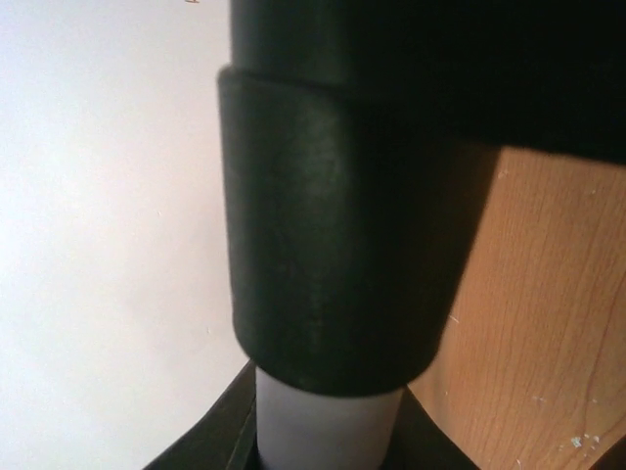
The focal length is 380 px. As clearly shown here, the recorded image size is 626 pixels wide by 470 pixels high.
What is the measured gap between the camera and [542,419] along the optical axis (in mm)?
226

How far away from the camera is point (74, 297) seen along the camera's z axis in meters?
0.469

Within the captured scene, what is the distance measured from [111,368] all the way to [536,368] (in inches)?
21.45

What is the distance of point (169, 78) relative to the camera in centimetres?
39.1

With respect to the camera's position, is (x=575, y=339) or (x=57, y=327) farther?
(x=57, y=327)

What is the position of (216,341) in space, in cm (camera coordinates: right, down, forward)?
(-15.0, 16.9, 59.9)

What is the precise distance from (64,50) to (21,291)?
27.6 centimetres

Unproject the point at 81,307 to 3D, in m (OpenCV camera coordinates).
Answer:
(-0.292, 0.094, 0.480)

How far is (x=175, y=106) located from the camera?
1.333 feet

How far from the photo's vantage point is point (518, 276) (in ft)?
0.675

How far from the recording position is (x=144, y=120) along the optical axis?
0.402 m

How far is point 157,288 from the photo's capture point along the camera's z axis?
509mm

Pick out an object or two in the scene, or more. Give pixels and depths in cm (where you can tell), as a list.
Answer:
- white tube (328, 422)
- black collar (333, 225): 4.2 cm

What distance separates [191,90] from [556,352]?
1.288ft

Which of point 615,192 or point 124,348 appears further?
point 124,348

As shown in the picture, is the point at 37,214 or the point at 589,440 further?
the point at 37,214

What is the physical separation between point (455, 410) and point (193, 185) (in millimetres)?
363

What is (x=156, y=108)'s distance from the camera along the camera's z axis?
0.399m
